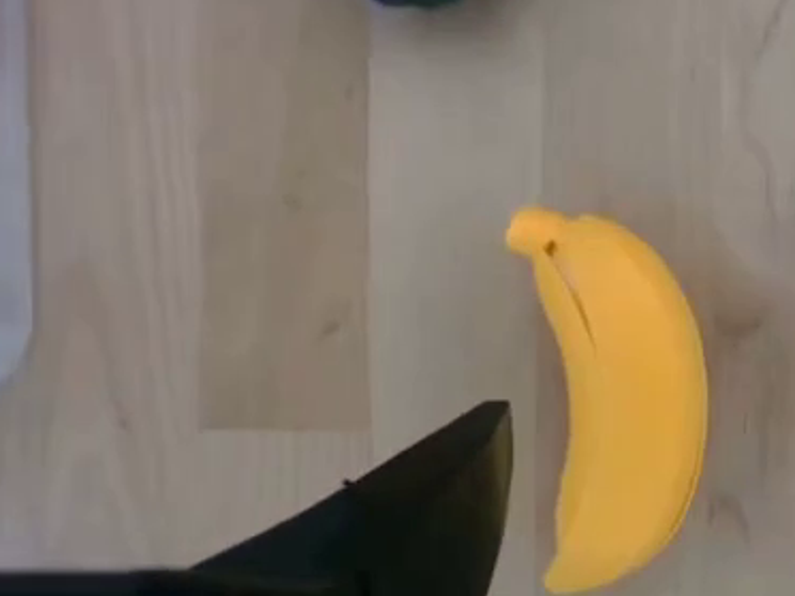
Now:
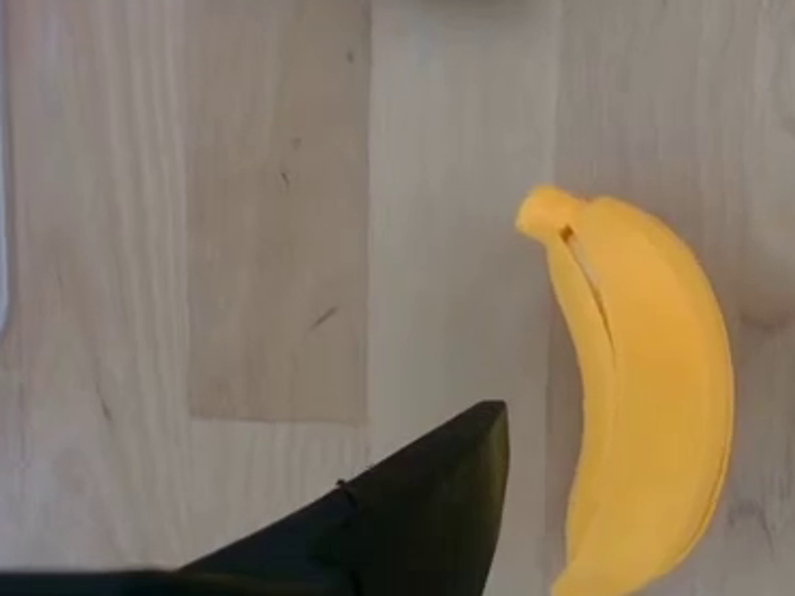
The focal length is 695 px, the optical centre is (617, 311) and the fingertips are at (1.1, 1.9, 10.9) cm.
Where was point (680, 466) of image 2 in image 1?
[659, 458]
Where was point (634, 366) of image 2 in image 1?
[615, 368]
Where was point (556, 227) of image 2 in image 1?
[541, 243]
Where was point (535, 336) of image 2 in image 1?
[523, 343]
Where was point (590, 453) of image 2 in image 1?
[576, 452]
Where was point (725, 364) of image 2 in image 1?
[699, 364]
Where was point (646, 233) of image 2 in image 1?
[623, 247]
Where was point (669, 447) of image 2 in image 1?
[648, 441]
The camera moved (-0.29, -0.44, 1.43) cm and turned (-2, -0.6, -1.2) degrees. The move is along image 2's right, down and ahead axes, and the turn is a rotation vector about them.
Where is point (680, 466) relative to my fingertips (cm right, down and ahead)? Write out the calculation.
In image 1: (659, 458)
Lens distortion: small
Corrected for the turn = (659, 458) rotated by (2, 0.6, 1.2) degrees = (663, 434)
Disparity in y = 434 - 466 = -32 px
Pixels from centre = 434 - 311 = 123 px
Depth = (focal length * move down - pixels from centre * move ahead) / disparity = (695 * (-0.44) - 123 * 1.43) / (-32) = (-305.8 - 175.89) / (-32) = -481.69 / (-32) = 15.1 cm
Right of the camera = (x - centre x) * depth / focal length = (680 - 617) * 15.1 / 695 = 1.4 cm
Down from the camera = (y - centre y) * depth / focal length = (466 - 311) * 15.1 / 695 = 3.4 cm
From the fingertips = (right, down, depth) - fingertips = (1.4, 3.4, 15.1) - (1.1, 1.9, 10.9) = (0.3, 1.5, 4.2) cm
Between the fingers? no
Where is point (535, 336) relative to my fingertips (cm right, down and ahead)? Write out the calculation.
In image 1: (523, 343)
Lens distortion: small
Corrected for the turn = (523, 343) rotated by (2, 0.6, 1.2) degrees = (530, 317)
Disparity in y = 317 - 336 = -19 px
Pixels from centre = 317 - 311 = 6 px
Depth = (focal length * move down - pixels from centre * move ahead) / disparity = (695 * (-0.44) - 6 * 1.43) / (-19) = (-305.8 - 8.58) / (-19) = -314.38 / (-19) = 16.5 cm
Right of the camera = (x - centre x) * depth / focal length = (535 - 617) * 16.5 / 695 = -1.9 cm
Down from the camera = (y - centre y) * depth / focal length = (336 - 311) * 16.5 / 695 = 0.6 cm
From the fingertips = (right, down, depth) - fingertips = (-1.9, 0.6, 16.5) - (1.1, 1.9, 10.9) = (-3.0, -1.3, 5.6) cm
Between the fingers? no
